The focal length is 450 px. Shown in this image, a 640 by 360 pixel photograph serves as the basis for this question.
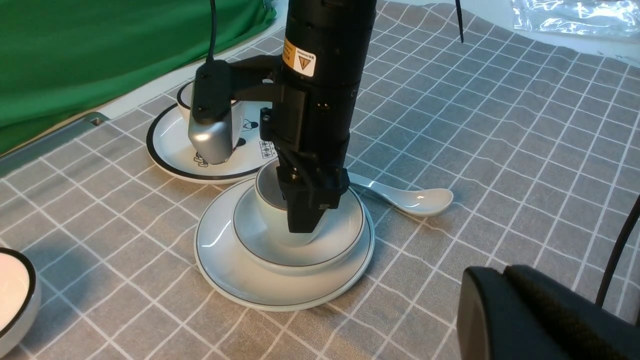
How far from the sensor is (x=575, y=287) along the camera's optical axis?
17.32 inches

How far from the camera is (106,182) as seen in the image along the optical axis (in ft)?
1.765

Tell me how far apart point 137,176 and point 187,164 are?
0.061 m

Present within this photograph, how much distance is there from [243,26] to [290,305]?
586mm

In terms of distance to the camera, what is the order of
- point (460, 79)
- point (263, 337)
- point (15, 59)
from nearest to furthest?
1. point (263, 337)
2. point (15, 59)
3. point (460, 79)

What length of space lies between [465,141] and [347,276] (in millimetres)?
288

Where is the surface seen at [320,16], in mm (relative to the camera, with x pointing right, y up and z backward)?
(-1, 102, -273)

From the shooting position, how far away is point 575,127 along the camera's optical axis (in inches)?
24.95

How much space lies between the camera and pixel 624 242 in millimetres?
481

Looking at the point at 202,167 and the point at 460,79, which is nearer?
the point at 202,167

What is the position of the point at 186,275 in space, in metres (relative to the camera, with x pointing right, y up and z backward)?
(-0.132, -0.088, -0.443)

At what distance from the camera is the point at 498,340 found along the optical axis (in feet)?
0.280

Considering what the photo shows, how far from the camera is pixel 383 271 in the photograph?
451 mm

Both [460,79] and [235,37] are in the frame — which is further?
[235,37]

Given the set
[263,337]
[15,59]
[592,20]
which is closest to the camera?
[263,337]

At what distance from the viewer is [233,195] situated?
49.9 centimetres

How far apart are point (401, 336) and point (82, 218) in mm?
359

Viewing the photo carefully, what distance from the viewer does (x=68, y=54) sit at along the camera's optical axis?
1.959 ft

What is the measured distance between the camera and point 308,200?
13.79 inches

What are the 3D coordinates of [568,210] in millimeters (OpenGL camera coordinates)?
(281, -28, -516)

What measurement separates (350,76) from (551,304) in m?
0.233

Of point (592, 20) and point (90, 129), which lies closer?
point (90, 129)

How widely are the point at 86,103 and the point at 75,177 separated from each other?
142 mm
